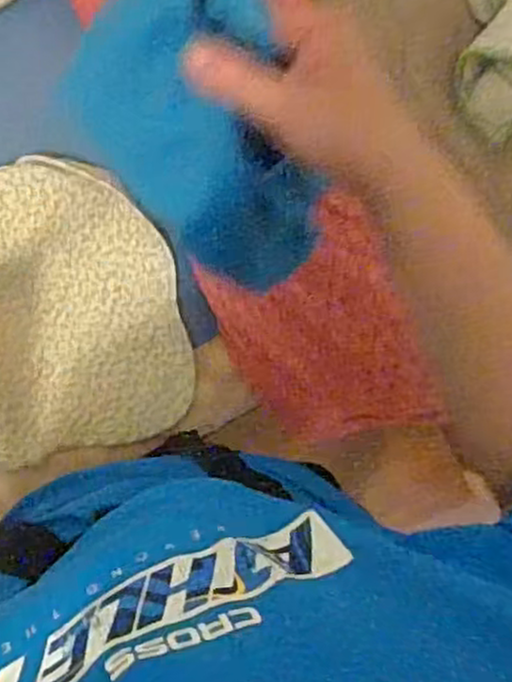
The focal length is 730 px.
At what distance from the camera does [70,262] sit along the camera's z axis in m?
0.86

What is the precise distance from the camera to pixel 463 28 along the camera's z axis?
59.9cm

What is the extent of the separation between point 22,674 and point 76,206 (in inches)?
26.53

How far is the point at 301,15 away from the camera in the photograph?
646mm

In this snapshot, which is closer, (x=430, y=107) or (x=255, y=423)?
(x=430, y=107)

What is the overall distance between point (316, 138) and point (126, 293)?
31.7cm

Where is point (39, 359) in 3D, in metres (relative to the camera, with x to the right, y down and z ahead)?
(-0.263, 0.023, 0.854)

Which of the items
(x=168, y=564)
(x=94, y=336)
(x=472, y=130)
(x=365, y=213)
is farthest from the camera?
(x=94, y=336)

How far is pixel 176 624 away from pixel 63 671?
4.7 centimetres

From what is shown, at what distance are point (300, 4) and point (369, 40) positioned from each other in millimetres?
66

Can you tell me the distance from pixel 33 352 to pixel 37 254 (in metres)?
0.12

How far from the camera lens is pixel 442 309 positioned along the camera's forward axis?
2.031ft

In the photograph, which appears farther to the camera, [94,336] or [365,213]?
[94,336]

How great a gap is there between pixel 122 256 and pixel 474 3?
449 millimetres

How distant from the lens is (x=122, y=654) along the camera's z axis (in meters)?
0.25

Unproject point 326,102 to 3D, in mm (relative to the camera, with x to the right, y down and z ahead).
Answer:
(53, -200, 662)

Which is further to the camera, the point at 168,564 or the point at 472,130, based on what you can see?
the point at 472,130

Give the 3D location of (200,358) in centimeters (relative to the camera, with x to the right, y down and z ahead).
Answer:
(-7.1, 2.4, 88.5)

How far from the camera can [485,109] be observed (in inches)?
22.82

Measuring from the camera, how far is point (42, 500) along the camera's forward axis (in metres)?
0.51

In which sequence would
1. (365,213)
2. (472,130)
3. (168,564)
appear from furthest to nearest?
(365,213) > (472,130) > (168,564)

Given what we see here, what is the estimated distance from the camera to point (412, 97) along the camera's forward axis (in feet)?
2.05

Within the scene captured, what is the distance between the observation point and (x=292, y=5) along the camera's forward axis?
0.65 meters
